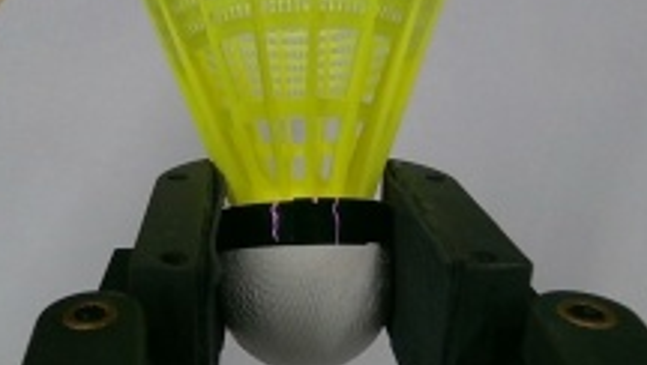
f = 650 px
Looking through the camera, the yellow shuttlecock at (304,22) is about 3.1 inches away.
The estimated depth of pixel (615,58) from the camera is 9.7 inches.
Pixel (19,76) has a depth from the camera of 10.2 inches.
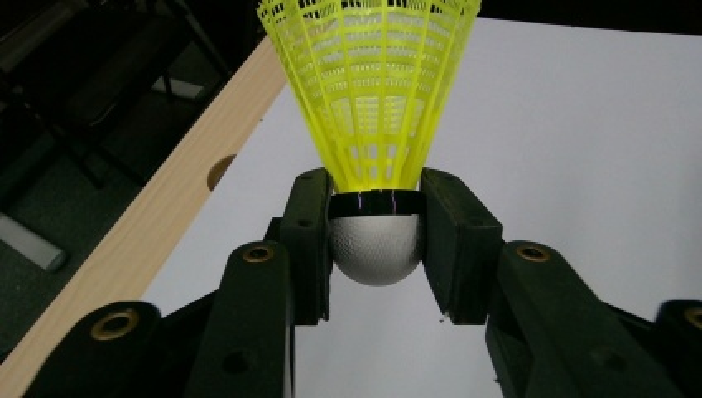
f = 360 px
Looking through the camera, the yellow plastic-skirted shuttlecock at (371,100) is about 3.1 inches away.
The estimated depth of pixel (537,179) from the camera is 10.7 inches.
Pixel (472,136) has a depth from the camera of 11.9 inches.
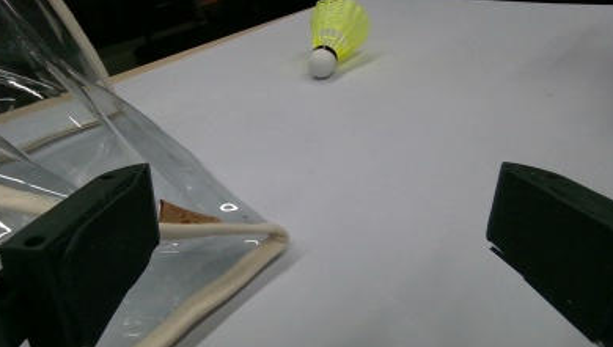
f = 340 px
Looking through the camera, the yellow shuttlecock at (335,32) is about 13.2 inches away.
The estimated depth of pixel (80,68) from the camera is 11.0 inches.
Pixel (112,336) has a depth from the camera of 5.4 inches.
